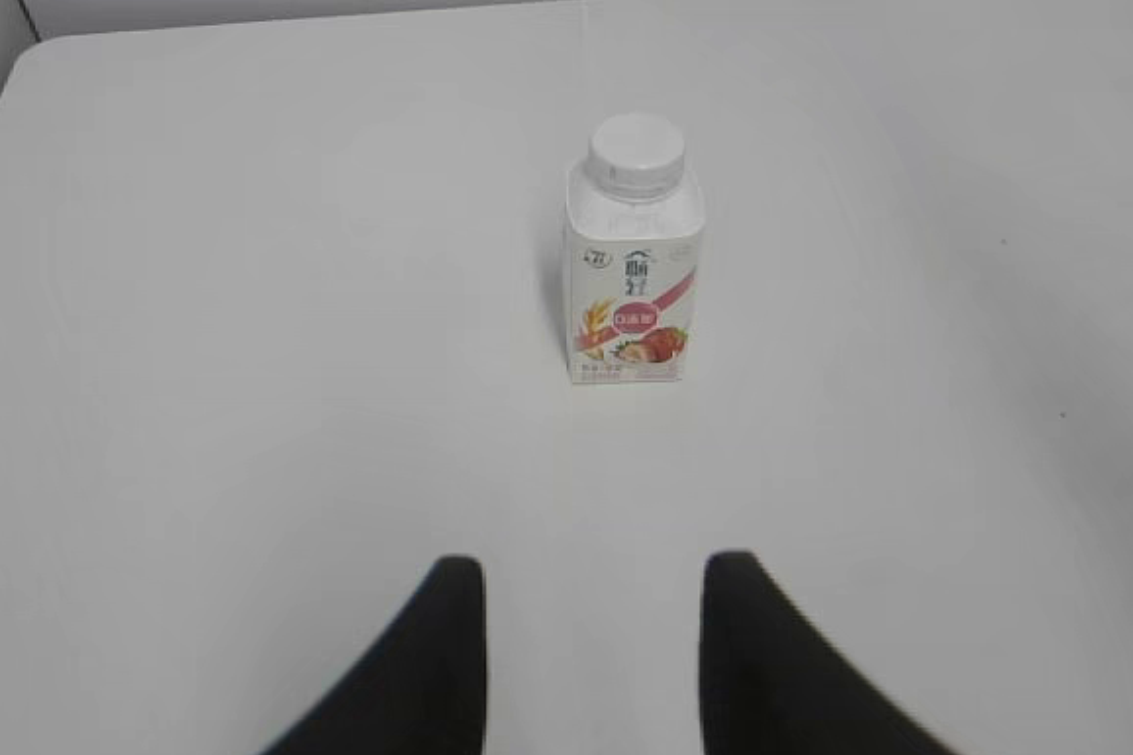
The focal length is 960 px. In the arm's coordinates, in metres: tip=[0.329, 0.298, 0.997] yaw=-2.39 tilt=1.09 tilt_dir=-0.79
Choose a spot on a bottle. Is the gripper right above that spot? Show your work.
Bottle: at (636, 271)
Where the gripper would land: below the picture
Offset right in the picture ~ 0.011 m
Offset up in the picture ~ 0.225 m
Picture right, in the arm's axes = (cos(yaw), sin(yaw)) = (cos(-2.39), sin(-2.39)) = (-0.731, -0.683)
Picture up, in the arm's axes = (-sin(yaw), cos(yaw)) = (0.683, -0.731)
Move = offset right * picture right + offset up * picture up = 0.011 * (-0.731, -0.683) + 0.225 * (0.683, -0.731) = (0.146, -0.172) m
Target = tip + move = (0.329, 0.298) + (0.146, -0.172) = (0.475, 0.126) m
Distance to move = sqrt(0.146**2 + (-0.172)**2) = 0.226 m
Lined up (within 0.02 m)? 0.226 >= 0.02, so no
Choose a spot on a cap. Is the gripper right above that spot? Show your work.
Cap: at (638, 148)
Where the gripper would land: below the picture
Offset right in the picture ~ 0.012 m
Offset up in the picture ~ 0.246 m
Picture right, in the arm's axes = (cos(yaw), sin(yaw)) = (cos(-2.39), sin(-2.39)) = (-0.731, -0.683)
Picture up, in the arm's axes = (-sin(yaw), cos(yaw)) = (0.683, -0.731)
Move = offset right * picture right + offset up * picture up = 0.012 * (-0.731, -0.683) + 0.246 * (0.683, -0.731) = (0.159, -0.188) m
Target = tip + move = (0.329, 0.298) + (0.159, -0.188) = (0.488, 0.110) m
Distance to move = sqrt(0.159**2 + (-0.188)**2) = 0.246 m
Lined up (within 0.02 m)? 0.246 >= 0.02, so no
